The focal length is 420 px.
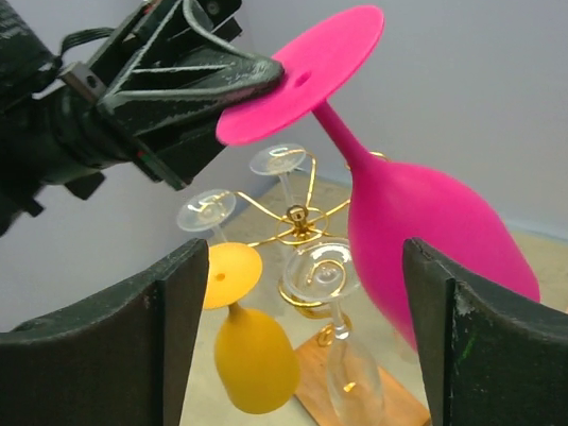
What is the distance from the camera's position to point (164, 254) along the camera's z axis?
965 mm

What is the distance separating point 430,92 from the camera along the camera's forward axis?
2.483 feet

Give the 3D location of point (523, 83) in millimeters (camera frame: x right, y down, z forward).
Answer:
(383, -207, 635)

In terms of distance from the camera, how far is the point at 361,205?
193 millimetres

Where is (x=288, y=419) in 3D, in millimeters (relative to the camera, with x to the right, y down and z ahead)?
(7, 295, 602)

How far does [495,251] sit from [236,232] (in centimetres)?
82.6

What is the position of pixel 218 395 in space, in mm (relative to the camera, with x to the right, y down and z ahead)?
(-102, 284, 660)

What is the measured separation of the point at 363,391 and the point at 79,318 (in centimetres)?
37.6

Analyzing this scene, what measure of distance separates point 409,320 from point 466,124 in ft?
2.117

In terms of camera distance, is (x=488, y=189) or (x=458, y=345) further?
(x=488, y=189)

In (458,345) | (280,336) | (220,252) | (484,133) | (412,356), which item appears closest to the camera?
(458,345)

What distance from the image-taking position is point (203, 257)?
0.144 meters

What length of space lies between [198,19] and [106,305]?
0.191 meters

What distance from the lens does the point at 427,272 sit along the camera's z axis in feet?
0.386

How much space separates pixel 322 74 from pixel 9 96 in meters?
0.197

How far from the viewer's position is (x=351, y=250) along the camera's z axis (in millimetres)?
215

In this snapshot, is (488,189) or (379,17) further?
(488,189)

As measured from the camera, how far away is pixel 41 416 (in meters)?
0.064

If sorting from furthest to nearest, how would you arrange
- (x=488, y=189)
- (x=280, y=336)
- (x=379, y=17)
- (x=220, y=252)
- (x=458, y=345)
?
1. (x=488, y=189)
2. (x=280, y=336)
3. (x=220, y=252)
4. (x=379, y=17)
5. (x=458, y=345)

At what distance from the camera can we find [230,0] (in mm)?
283

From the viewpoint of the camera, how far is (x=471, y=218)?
183mm

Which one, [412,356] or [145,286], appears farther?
[412,356]

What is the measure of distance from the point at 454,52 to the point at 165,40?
0.609m
